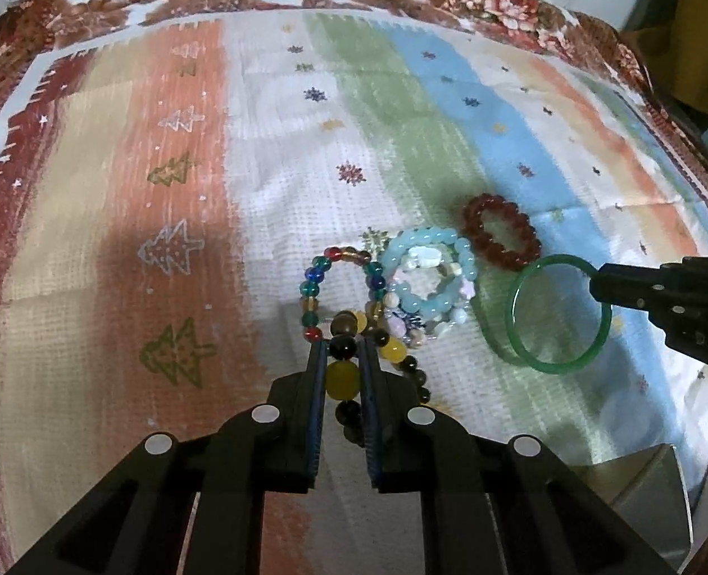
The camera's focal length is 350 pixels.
Which is the closer of the two, the spot at (582, 461) or the spot at (636, 282)? Use a full sentence.
Answer: Out of the spot at (582, 461) and the spot at (636, 282), closest to the camera is the spot at (636, 282).
Estimate the camera's range to the spot at (341, 304). Answer in millimetres. Use a full sentence.
Answer: The spot at (341, 304) sits 200 mm from the camera.
Depth to the spot at (60, 396), please. Answer in millimetres. Use a full sentence.
Answer: In this image, the depth of the spot at (60, 396) is roughly 133 mm.
Distance from camera to the spot at (204, 187): does it exceed 300 mm? (Y/N)
Answer: N
camera to the spot at (394, 356) distance pls
Answer in millimetres. Use a full sentence.
Answer: The camera is separated from the spot at (394, 356) by 180 mm.
depth from camera for the spot at (521, 431)
Answer in millimetres. Use a full sentence.
Answer: Seen from the camera, the spot at (521, 431) lies at a depth of 183 mm.
Find the real distance, not the image one, between the spot at (394, 356) and the spot at (521, 431). Answer in millimetres. Use a full sentence.
Answer: A straight line from the spot at (394, 356) to the spot at (521, 431) would be 98 mm long.
